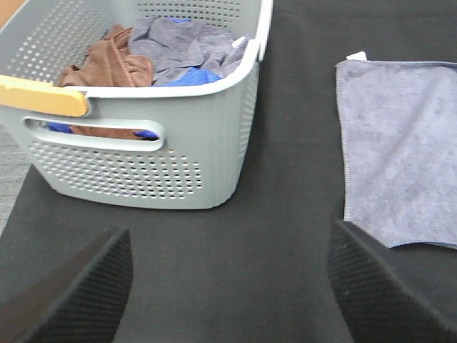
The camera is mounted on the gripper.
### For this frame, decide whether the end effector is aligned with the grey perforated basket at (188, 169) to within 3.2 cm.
No.

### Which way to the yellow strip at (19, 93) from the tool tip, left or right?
The yellow strip at (19, 93)? left.

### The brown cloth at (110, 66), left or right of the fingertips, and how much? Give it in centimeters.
For the brown cloth at (110, 66): 15.1 cm left.

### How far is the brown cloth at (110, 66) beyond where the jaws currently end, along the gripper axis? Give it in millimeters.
Estimated 387 mm.

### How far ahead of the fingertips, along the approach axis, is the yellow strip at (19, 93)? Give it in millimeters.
Around 162 mm forward.

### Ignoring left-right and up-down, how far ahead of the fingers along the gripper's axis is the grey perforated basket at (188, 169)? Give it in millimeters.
210 mm or so.

